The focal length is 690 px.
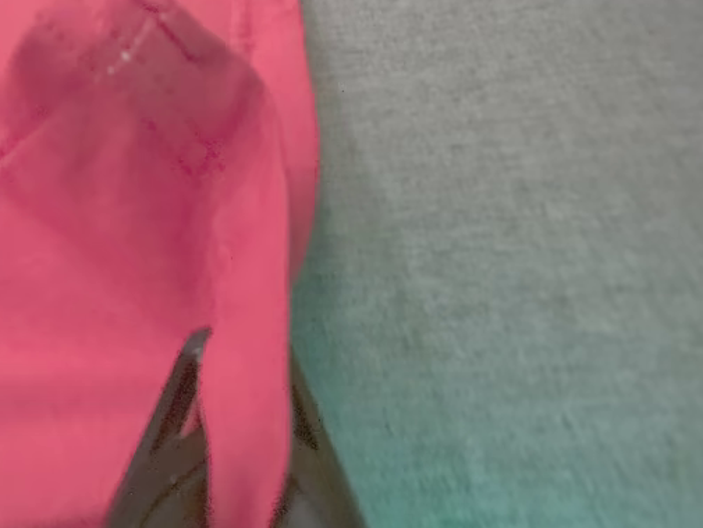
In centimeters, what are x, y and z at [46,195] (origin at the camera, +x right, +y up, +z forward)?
(-5.4, 1.2, 11.5)

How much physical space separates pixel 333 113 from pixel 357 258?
1.47 inches

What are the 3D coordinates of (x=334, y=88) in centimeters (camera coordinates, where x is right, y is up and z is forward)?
(-0.4, 3.9, 15.8)

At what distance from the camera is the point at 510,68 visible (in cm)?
16.0

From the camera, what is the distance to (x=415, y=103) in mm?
155

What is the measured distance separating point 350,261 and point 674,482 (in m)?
0.064

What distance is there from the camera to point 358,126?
0.152m

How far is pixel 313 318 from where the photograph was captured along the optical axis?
128 millimetres

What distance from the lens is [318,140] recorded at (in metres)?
0.150

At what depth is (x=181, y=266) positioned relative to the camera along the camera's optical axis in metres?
0.114

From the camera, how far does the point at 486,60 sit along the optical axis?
162 millimetres

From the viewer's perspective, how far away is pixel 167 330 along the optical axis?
0.116 meters

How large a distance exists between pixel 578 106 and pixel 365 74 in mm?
45

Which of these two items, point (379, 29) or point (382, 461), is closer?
point (382, 461)

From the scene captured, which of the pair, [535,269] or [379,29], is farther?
[379,29]

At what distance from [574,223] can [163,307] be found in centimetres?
7.9

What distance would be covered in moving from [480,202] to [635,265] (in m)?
0.029

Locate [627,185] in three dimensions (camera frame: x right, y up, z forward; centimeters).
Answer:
(5.2, 1.5, 14.4)

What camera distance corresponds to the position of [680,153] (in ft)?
0.484

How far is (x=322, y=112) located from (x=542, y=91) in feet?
0.153
